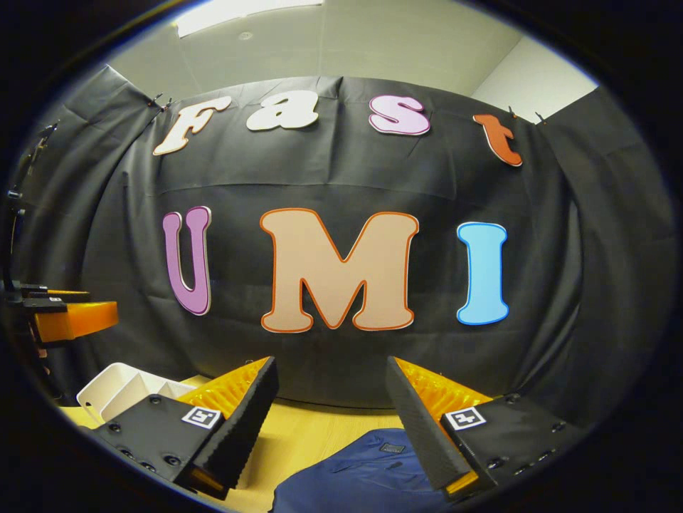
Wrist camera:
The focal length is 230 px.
Measured from the camera, the yellow wooden table at (317,434) is 40.1 cm away.
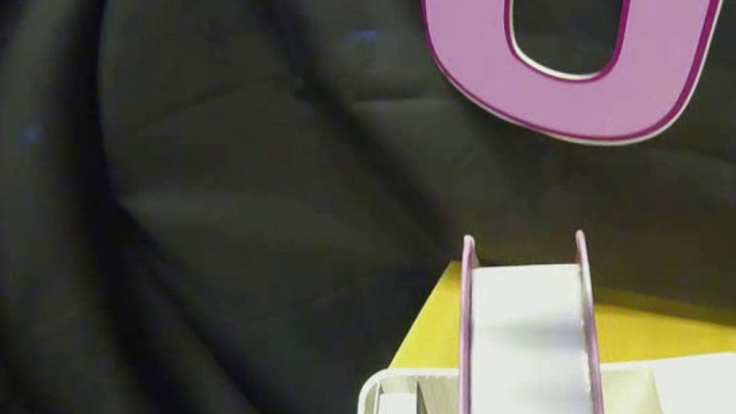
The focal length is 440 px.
Measured from the camera, the point at (498,308) is 12.8 cm away.
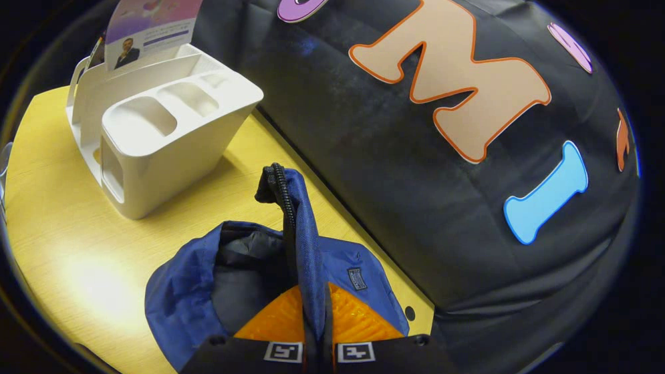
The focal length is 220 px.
Measured from the camera, the point at (434,279) is 51.1 cm away.
